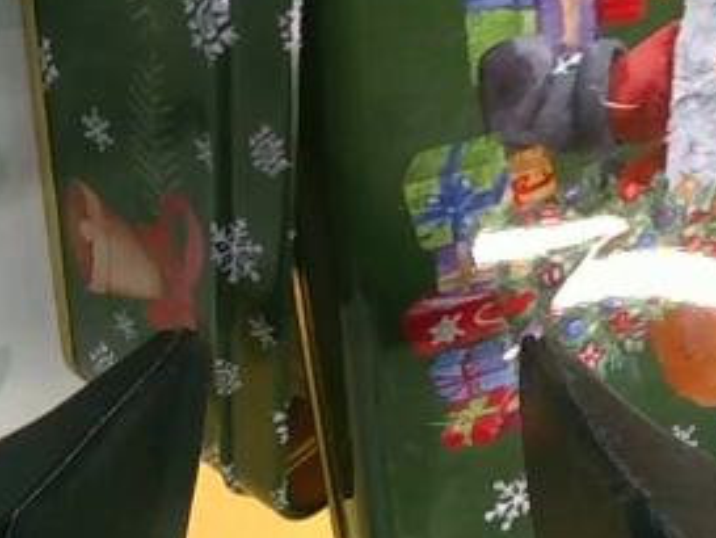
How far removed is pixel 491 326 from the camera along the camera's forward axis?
15.8 cm

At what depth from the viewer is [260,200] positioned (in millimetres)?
141

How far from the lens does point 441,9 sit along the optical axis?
0.427 feet

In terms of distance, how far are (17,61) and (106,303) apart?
0.142ft

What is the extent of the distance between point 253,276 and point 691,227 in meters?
0.072

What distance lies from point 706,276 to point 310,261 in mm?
70

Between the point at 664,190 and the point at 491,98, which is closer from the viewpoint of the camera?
the point at 491,98

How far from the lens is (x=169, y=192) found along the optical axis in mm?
153

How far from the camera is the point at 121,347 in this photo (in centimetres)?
18.2

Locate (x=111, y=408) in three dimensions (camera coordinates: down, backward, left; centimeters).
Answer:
(1.5, -11.2, 2.6)

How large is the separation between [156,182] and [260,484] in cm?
5.3

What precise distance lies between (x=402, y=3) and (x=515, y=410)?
72 millimetres

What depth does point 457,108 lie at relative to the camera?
13.8 cm

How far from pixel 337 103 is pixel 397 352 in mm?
41

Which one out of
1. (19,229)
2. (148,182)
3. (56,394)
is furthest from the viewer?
(56,394)

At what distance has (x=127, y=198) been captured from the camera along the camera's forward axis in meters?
0.162

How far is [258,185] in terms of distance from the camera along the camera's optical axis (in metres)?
0.140

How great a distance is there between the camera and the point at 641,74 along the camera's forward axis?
14.8 centimetres

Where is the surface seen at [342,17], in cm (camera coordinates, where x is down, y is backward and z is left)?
(-3.1, -12.5, 0.2)

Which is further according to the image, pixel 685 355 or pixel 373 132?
pixel 685 355

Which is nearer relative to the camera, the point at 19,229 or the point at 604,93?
the point at 604,93

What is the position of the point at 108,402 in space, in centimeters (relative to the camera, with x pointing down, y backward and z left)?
(1.4, -11.4, 2.7)

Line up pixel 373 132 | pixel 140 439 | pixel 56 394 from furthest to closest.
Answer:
pixel 56 394
pixel 373 132
pixel 140 439
